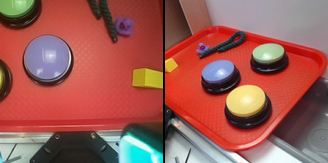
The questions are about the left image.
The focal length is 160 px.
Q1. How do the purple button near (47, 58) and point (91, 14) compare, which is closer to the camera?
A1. The purple button near (47, 58)

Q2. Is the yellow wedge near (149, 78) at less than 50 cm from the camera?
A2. Yes

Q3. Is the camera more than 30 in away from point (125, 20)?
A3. No

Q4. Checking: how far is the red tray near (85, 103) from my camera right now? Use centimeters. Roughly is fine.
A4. 29 cm

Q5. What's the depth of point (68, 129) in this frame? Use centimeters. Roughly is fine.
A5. 27 cm

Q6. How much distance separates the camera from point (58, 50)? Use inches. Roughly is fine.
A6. 10 in

